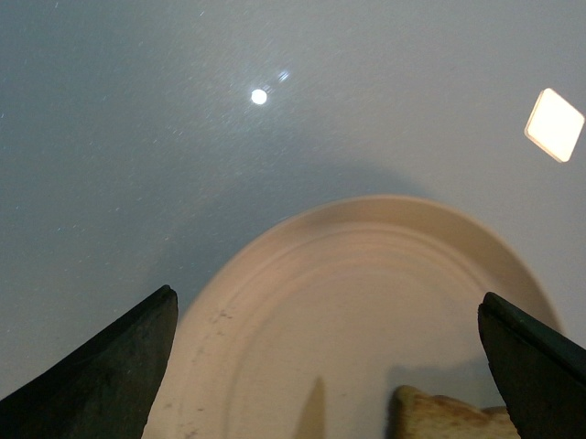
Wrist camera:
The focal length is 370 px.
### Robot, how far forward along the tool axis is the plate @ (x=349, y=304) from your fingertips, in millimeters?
roughly 66 mm

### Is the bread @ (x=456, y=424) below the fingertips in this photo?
yes

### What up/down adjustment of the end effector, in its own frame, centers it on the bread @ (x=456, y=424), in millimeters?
down: 105 mm

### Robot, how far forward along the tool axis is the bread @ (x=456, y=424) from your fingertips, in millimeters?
roughly 27 mm

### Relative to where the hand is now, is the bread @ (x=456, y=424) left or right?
right

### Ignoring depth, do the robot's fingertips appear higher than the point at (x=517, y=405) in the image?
yes

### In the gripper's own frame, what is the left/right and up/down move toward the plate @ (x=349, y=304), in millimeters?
right: 21 mm, down: 61 mm

